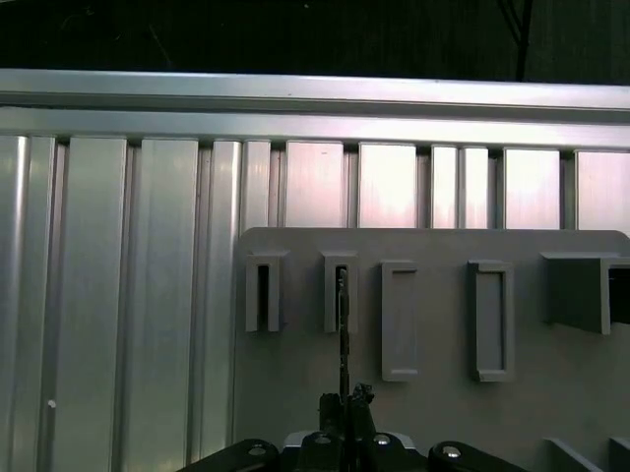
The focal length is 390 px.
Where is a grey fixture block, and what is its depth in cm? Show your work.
Pixel: (490, 277)
Edge pixels: (491, 261), (491, 382)
Size in pixels = 382 - 261 = 121 px
Physical size ≈ 5.9 cm
Depth = focal length · physical size / size in pixels = 390 · 5.9 / 121 = 19.0 cm
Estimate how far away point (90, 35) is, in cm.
102.7
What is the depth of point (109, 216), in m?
0.208
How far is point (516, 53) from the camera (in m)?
1.030
